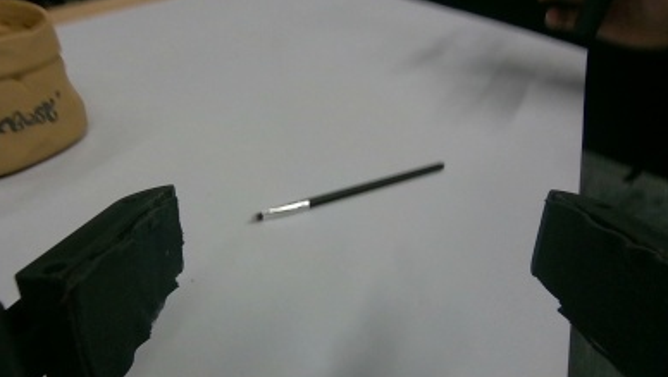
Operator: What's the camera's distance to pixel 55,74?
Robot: 21.8 cm
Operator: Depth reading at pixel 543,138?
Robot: 34.6 cm
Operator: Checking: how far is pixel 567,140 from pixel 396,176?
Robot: 19.1 cm
